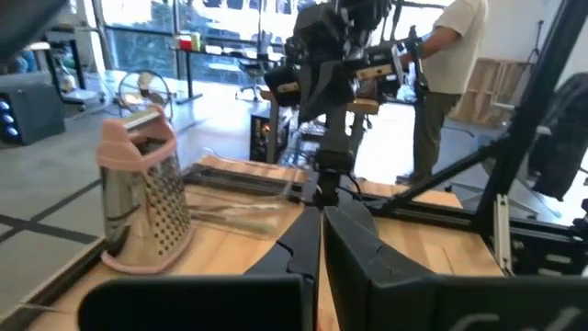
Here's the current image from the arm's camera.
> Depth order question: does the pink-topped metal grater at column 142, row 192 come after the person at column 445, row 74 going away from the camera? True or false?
false
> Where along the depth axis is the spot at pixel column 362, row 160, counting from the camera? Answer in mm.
3064 mm
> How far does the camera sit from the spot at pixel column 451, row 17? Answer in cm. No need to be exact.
167 cm
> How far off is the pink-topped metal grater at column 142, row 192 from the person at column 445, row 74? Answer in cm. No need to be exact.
189 cm
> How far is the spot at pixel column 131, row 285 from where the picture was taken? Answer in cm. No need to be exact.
3 cm
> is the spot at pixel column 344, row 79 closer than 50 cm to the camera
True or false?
true
